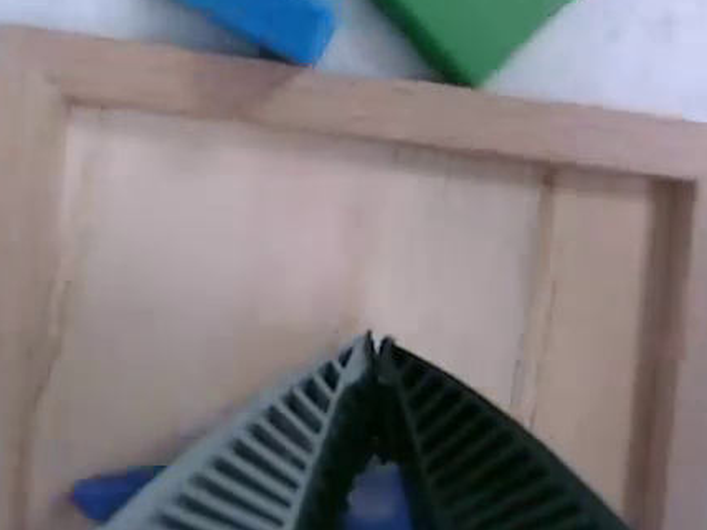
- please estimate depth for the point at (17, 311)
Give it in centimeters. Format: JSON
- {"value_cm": 11.8}
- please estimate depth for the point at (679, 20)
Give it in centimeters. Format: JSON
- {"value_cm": 13.3}
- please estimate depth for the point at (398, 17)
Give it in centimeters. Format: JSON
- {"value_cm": 12.2}
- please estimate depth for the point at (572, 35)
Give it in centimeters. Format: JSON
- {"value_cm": 13.1}
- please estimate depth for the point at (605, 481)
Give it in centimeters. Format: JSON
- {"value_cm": 13.3}
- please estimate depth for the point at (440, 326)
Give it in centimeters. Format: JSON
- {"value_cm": 12.9}
